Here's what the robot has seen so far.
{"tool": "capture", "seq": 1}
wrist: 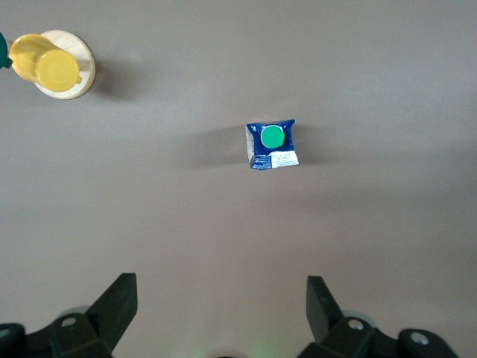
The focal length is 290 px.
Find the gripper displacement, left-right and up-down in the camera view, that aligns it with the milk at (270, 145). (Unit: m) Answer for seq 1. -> 0.052 metres right; 0.092 metres up
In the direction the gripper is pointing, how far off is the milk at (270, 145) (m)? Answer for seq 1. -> 0.252 metres
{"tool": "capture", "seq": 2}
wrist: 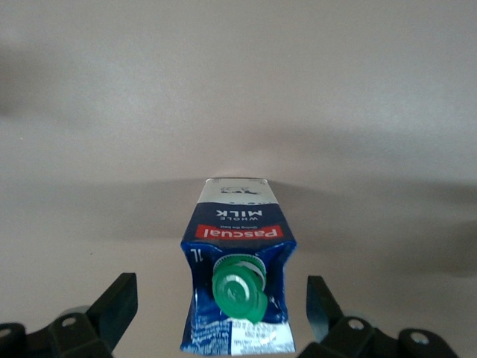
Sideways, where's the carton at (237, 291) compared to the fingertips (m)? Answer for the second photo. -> 0.009 metres right
